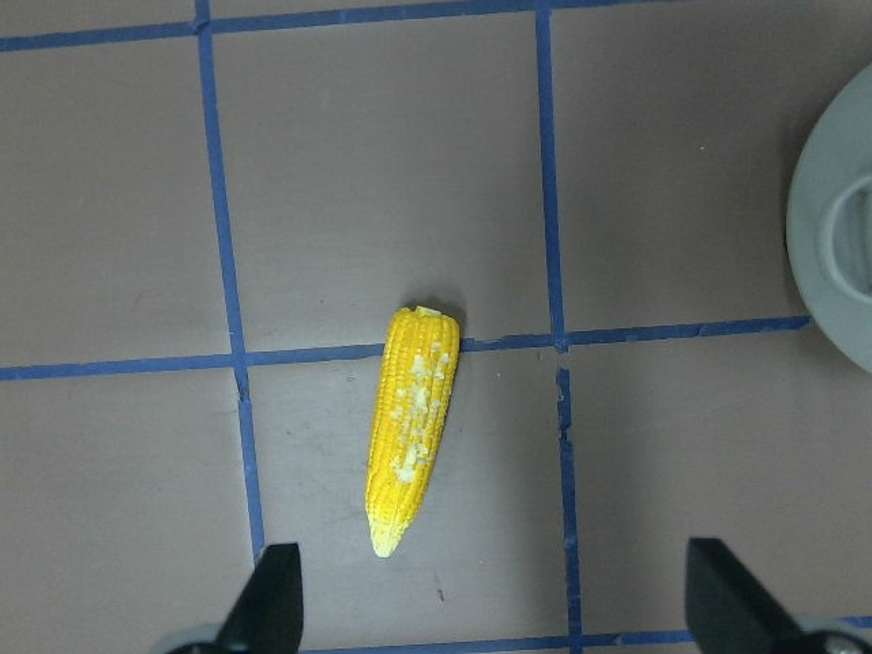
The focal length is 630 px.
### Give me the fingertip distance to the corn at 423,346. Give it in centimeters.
Approximately 26.7 cm

